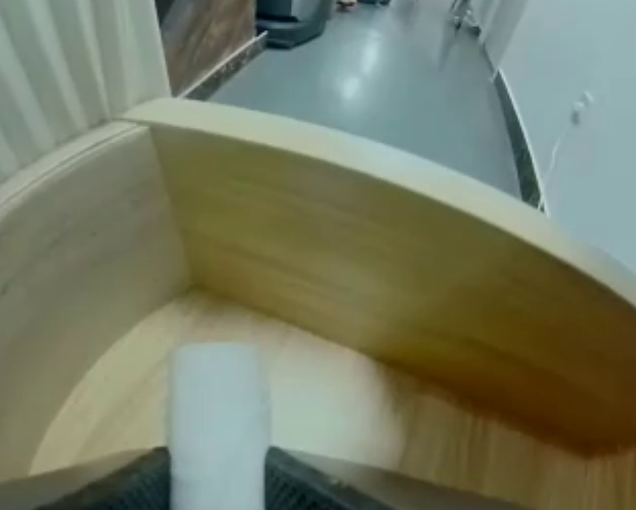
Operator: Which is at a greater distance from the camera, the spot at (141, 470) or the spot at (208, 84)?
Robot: The spot at (208, 84)
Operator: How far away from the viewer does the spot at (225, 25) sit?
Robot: Around 1111 mm
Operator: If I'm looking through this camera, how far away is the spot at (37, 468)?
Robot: Around 87 mm
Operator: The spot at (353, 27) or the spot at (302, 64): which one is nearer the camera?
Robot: The spot at (302, 64)
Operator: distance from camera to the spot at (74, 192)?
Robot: Around 74 mm
